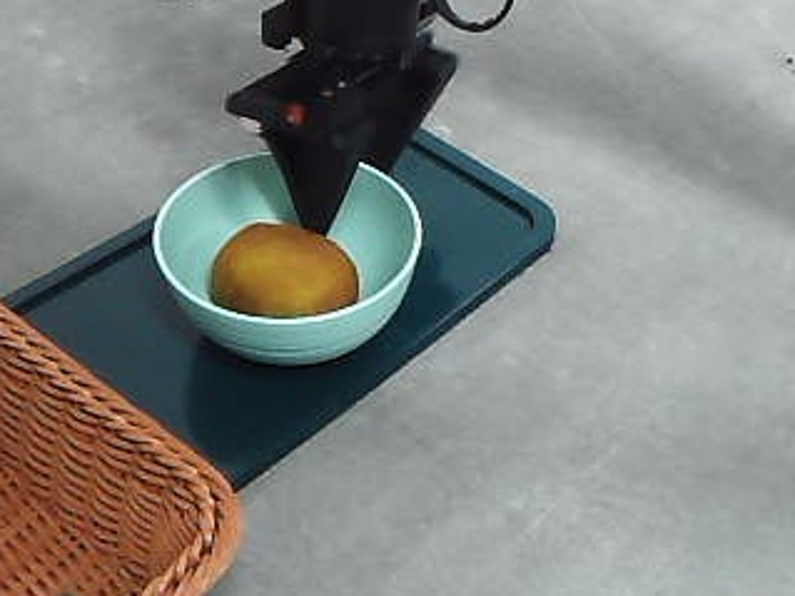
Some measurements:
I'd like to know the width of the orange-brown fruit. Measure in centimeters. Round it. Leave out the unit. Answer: 7
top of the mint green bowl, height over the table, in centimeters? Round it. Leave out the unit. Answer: 5
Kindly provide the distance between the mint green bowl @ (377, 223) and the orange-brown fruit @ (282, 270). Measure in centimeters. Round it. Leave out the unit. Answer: 6
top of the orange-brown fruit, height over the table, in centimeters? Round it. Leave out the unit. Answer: 5
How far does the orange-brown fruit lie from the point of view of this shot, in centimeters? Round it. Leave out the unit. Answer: 51
